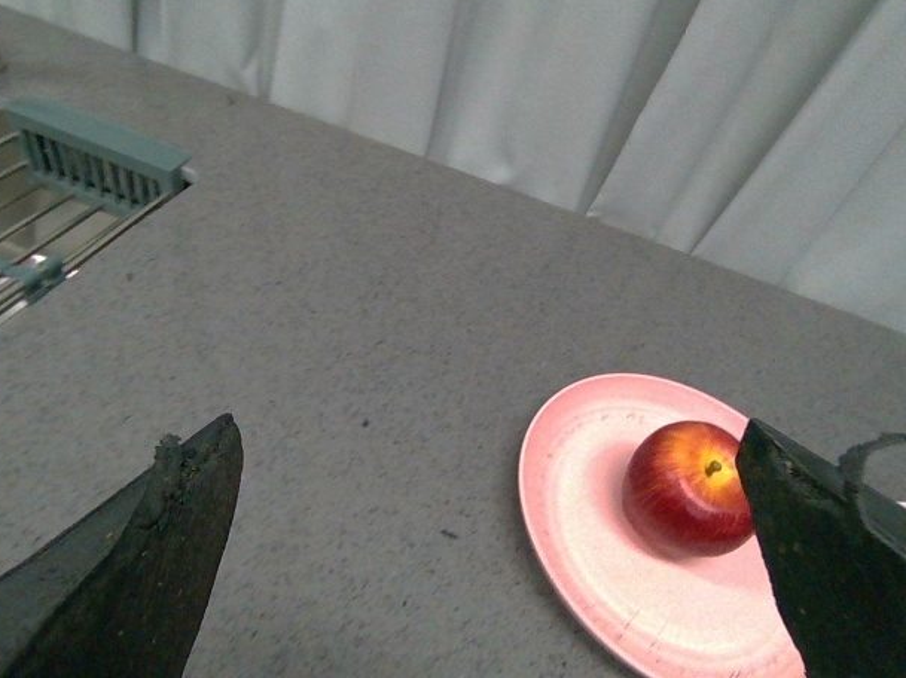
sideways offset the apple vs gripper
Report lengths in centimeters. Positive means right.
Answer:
13.6
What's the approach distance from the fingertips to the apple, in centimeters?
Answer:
16.9
